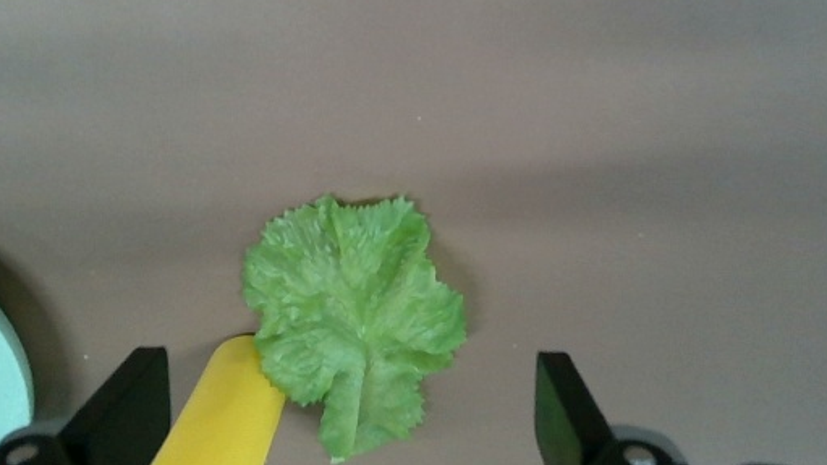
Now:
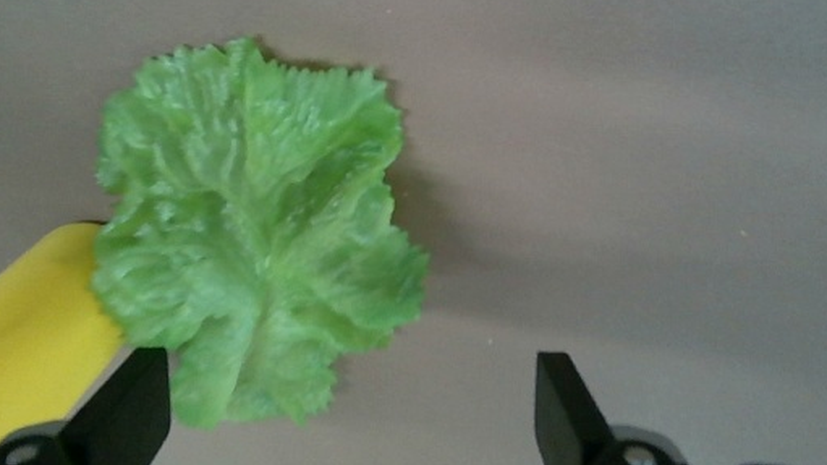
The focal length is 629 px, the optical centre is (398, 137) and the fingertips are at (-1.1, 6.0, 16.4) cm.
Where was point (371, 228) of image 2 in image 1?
[425, 287]
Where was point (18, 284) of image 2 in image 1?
[215, 379]
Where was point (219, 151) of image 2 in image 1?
[323, 266]
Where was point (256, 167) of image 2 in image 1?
[350, 269]
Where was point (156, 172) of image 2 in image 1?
[285, 289]
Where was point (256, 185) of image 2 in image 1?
[351, 280]
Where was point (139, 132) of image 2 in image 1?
[272, 266]
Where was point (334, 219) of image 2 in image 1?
[400, 289]
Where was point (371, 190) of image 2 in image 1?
[419, 265]
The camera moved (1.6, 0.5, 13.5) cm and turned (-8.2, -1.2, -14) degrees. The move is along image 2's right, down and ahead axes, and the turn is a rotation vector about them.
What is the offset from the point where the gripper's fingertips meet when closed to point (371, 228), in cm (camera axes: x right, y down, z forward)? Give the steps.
Same point in image 1: (425, 287)
Lens distortion: small
Corrected for the turn = (425, 287) rotated by (8.2, 1.2, 14) degrees = (412, 199)
Shift in x = 412 - 371 = 41 px
Pixels from centre = 412 - 398 = 14 px
Depth = (focal length * move right - pixels from centre * move ahead) / shift = (629 * 1.6 - 14 * 13.5) / 41 = (1006.4 - 189) / 41 = 817.4 / 41 = 19.9 cm
Right of the camera = (x - centre x) * depth / focal length = (371 - 398) * 19.9 / 629 = -0.9 cm
Down from the camera = (y - centre y) * depth / focal length = (228 - 137) * 19.9 / 629 = 2.9 cm
Offset = (right, down, depth) - fingertips = (-0.9, 2.9, 19.9) - (-1.1, 6.0, 16.4) = (0.2, -3.1, 3.5) cm
Would the fingertips close on that exact spot? no
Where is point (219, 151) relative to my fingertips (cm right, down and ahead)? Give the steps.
Same point in image 1: (323, 266)
Lens distortion: small
Corrected for the turn = (323, 266) rotated by (8.2, 1.2, 14) degrees = (320, 155)
Shift in x = 320 - 219 = 101 px
Pixels from centre = 320 - 398 = -78 px
Depth = (focal length * move right - pixels from centre * move ahead) / shift = (629 * 1.6 - (-78) * 13.5) / 101 = (1006.4 - (-1053)) / 101 = 2059.4 / 101 = 20.4 cm
Right of the camera = (x - centre x) * depth / focal length = (219 - 398) * 20.4 / 629 = -5.8 cm
Down from the camera = (y - centre y) * depth / focal length = (151 - 137) * 20.4 / 629 = 0.5 cm
Offset = (right, down, depth) - fingertips = (-5.8, 0.5, 20.4) - (-1.1, 6.0, 16.4) = (-4.7, -5.5, 4.0) cm
Would the fingertips close on that exact spot? no
